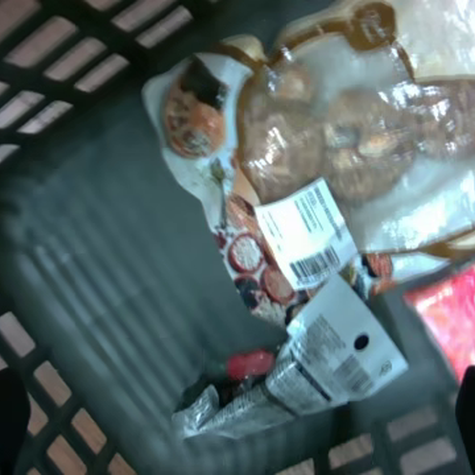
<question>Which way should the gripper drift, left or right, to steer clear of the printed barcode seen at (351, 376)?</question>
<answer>Left</answer>
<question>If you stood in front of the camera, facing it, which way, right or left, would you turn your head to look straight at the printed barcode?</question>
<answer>Left</answer>
